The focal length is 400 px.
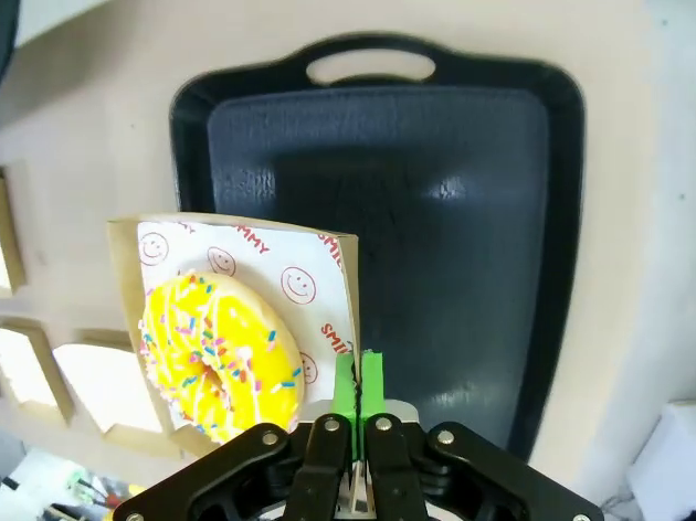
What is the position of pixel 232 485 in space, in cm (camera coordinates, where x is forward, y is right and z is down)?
(8.2, -2.8, 5.3)

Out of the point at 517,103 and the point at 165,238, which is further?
the point at 517,103

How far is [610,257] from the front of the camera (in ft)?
0.864

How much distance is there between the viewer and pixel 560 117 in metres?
0.233

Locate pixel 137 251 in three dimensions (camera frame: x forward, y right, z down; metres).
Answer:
(0.180, -0.105, -0.005)

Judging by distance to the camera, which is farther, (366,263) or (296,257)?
(366,263)

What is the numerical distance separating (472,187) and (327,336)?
161 mm

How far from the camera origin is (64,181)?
1.036 feet

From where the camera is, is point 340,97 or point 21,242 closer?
point 340,97

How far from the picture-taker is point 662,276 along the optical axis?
259 mm

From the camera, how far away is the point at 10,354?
1.295 feet

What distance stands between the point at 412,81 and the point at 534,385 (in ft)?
0.842

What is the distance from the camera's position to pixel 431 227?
0.904 ft

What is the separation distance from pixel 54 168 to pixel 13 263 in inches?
5.32

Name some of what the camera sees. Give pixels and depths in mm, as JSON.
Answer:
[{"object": "box", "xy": [273, 262], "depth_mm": 158}, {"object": "yellow donut", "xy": [224, 349], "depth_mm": 158}, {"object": "black tray", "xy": [440, 160], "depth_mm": 260}]

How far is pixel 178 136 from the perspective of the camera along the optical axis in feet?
0.848

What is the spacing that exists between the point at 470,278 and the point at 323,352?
158mm

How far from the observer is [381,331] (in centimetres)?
30.7
